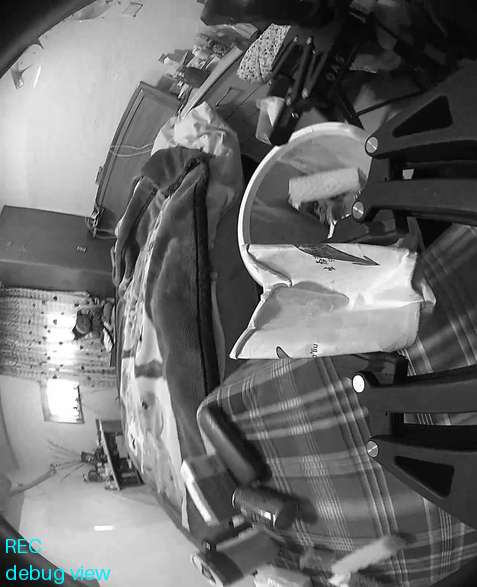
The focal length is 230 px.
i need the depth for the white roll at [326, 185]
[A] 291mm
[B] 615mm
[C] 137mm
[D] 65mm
A
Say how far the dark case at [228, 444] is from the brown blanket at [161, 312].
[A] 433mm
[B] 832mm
A
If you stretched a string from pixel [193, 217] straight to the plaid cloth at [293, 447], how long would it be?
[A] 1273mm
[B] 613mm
B
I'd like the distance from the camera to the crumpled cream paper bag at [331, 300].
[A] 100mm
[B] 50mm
A
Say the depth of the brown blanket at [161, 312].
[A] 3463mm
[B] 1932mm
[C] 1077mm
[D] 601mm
D
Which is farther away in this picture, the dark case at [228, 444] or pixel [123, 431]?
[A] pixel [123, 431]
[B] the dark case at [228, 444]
A
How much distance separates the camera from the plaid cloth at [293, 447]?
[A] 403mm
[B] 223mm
B
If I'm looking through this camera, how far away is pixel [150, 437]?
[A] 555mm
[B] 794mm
B
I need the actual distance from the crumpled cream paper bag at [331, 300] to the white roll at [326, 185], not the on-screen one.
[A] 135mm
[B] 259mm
B
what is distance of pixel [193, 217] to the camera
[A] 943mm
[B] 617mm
B
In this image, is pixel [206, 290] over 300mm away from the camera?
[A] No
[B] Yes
B
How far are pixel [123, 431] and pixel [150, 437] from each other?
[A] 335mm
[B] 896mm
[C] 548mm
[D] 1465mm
B
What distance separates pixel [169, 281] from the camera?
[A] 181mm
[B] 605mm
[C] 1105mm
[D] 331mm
B
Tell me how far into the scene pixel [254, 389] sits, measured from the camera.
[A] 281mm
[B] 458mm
A
